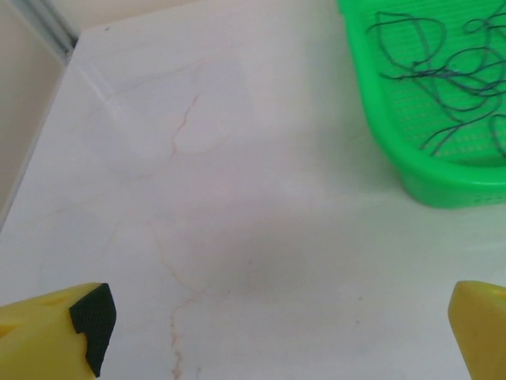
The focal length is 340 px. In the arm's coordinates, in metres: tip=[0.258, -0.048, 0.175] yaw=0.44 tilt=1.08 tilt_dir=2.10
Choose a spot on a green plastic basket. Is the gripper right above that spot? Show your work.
Green plastic basket: at (467, 173)
Spot straight below the gripper: (320, 367)
Error right in the image: about 0.090 m
Error up in the image: about 0.077 m
Image right, in the arm's axes = (cos(yaw), sin(yaw)) = (cos(0.44), sin(0.44)) = (0.905, 0.426)
Image up, in the arm's axes = (-sin(yaw), cos(yaw)) = (-0.426, 0.905)
Move = error right * image right + error up * image up = 0.090 * (0.905, 0.426) + 0.077 * (-0.426, 0.905) = (0.049, 0.108) m
New position = tip + move = (0.258, -0.048) + (0.049, 0.108) = (0.307, 0.060) m
Distance to move = sqrt(0.049^2 + 0.108^2) = 0.119 m
Lined up (within 0.02 m)? 0.119 >= 0.02, so no
